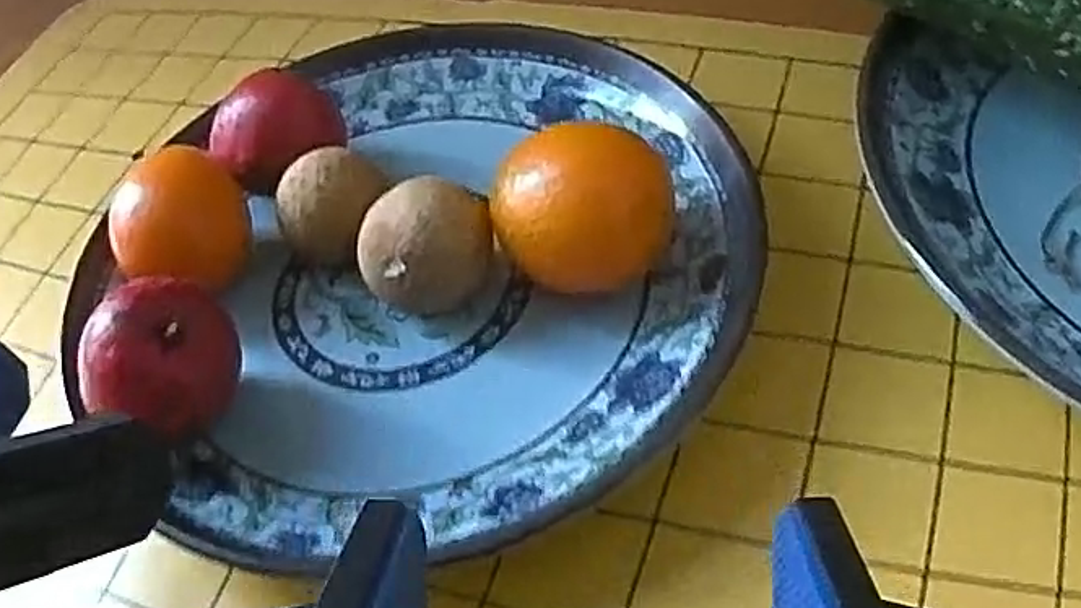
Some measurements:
How wide do my fingers need to spread to hold the brown fruit at column 426, row 243 in inches? Digits only. Answer: 1.0
what is distance of the fruit plate at column 499, row 412 to the camera
(in inches) Digits only. Answer: 7.2
If I'm looking through this camera, how far away is the brown fruit at column 426, row 243 in inches? Digits only. Answer: 7.3
